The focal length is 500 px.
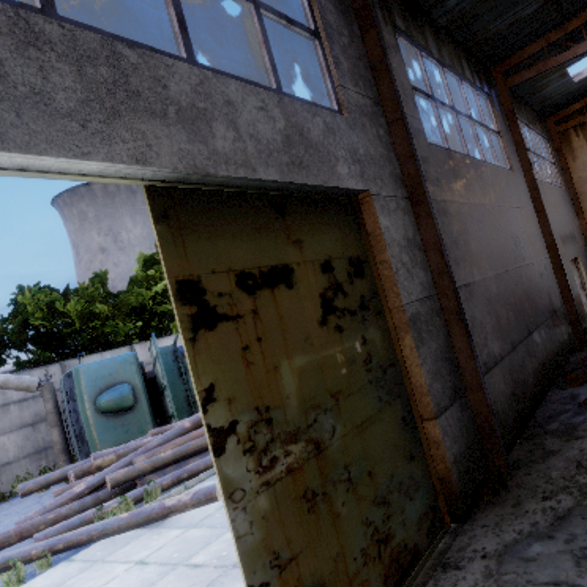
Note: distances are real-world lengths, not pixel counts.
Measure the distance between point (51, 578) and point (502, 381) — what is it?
7.63 m

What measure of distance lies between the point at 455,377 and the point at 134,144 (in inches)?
184

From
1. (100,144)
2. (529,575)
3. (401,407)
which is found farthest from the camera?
(401,407)

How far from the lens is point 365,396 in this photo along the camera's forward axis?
505cm

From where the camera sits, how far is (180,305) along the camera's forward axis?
365 centimetres

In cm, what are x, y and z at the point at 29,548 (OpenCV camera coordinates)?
(-444, 436, 969)

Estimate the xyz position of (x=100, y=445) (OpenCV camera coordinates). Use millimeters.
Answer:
(-5574, 4462, 16220)

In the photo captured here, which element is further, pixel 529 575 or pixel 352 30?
pixel 352 30

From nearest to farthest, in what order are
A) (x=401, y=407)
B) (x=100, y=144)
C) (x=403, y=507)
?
(x=100, y=144)
(x=403, y=507)
(x=401, y=407)

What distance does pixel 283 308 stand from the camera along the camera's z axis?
445cm

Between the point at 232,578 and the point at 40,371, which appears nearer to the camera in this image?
the point at 232,578

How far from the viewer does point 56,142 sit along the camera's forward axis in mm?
3012

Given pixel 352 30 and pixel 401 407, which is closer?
pixel 401 407

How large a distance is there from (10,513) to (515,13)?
58.3ft

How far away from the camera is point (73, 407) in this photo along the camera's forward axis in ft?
56.9

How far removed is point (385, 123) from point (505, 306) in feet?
13.6

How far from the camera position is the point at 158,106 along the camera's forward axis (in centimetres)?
364

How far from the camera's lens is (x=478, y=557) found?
4.80 m

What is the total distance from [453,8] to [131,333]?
19499mm

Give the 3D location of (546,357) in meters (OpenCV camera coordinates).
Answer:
(5.27, 1.32, 9.90)

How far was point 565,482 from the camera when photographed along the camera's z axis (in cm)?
565

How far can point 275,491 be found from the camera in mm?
3887

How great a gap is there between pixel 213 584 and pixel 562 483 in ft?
14.2
